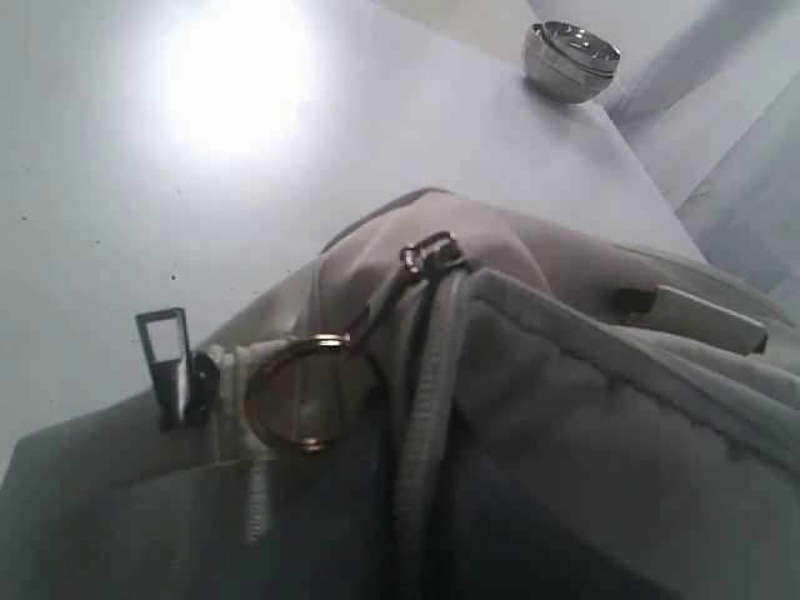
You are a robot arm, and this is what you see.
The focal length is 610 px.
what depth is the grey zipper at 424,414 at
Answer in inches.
Roughly 4 in from the viewpoint.
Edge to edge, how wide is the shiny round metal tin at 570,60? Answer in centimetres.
Looks like 15 cm.
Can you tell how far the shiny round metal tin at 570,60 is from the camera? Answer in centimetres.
Depth: 94 cm.
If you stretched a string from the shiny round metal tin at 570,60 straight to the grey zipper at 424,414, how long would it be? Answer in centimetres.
About 94 cm.
